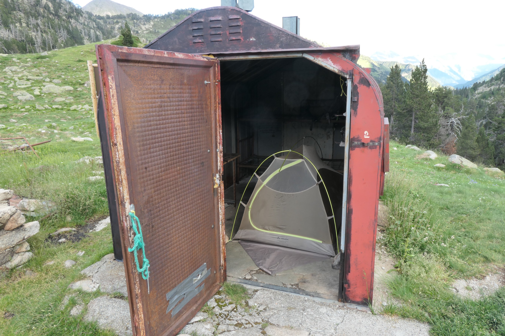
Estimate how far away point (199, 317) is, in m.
3.188
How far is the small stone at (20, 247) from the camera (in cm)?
408.6
